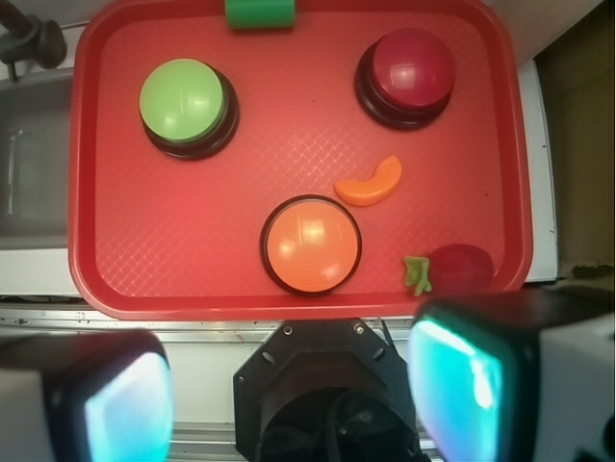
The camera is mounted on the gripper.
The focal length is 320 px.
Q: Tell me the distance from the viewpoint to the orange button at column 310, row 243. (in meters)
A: about 0.242 meters
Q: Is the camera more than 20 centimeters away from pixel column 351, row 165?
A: yes
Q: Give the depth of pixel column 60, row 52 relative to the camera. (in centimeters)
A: about 28.4 centimeters
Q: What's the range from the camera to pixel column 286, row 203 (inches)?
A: about 10.2 inches
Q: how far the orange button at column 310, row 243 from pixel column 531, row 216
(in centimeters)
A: about 22.4 centimeters
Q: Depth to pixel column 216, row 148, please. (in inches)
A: about 10.9 inches
